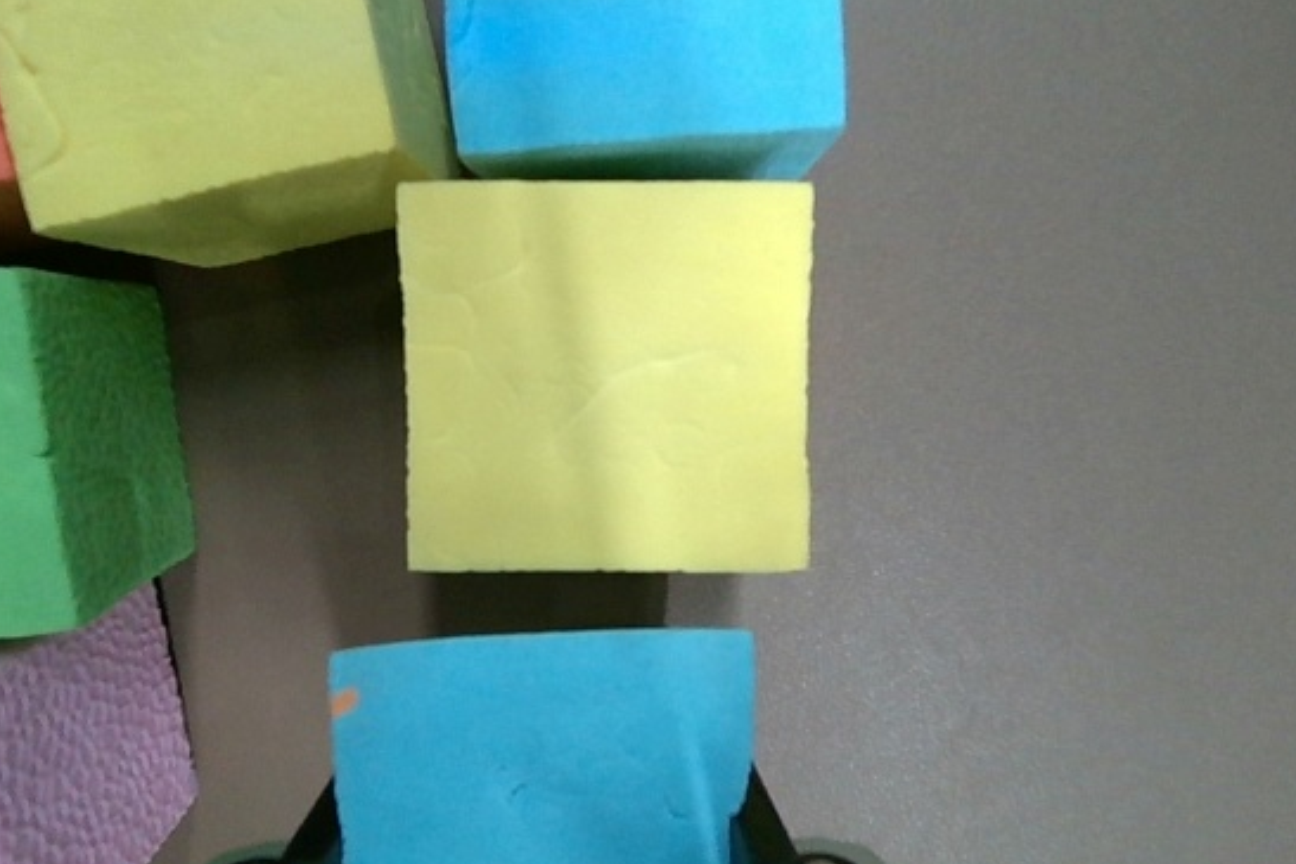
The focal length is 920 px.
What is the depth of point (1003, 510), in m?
0.200
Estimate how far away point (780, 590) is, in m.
0.203
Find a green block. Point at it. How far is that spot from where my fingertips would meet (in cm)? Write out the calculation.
Where the fingertips would meet: at (551, 782), depth: about 16.4 cm
Green block: at (20, 498), depth: about 14.4 cm
Forward = object depth - fingertip depth = 14.4 - 16.4 = -2.0 cm
Right of the fingertips: about -8.3 cm
Down from the fingertips: about -5.2 cm
Total distance = sqrt(forward^2 + right^2 + down^2) = sqrt((-2.0)^2 + (-8.3)^2 + (-5.2)^2) = 10.0 cm
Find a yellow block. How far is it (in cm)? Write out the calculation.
Location: (610, 327)
Edge pixels: (408, 376), (806, 376)
Size in pixels = 806 - 408 = 398 px
Real size: about 6.0 cm
Depth = focal length * real size / size in pixels = 920 * 6.0 / 398 = 13.9 cm
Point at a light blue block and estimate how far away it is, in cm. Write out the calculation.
Location: (645, 24)
Edge pixels: (446, 28), (839, 28)
Size in pixels = 839 - 446 = 393 px
Real size: about 5.8 cm
Depth = focal length * real size / size in pixels = 920 * 5.8 / 393 = 13.6 cm
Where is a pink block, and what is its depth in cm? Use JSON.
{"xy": [20, 775], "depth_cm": 15.4}
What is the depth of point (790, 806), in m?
0.208
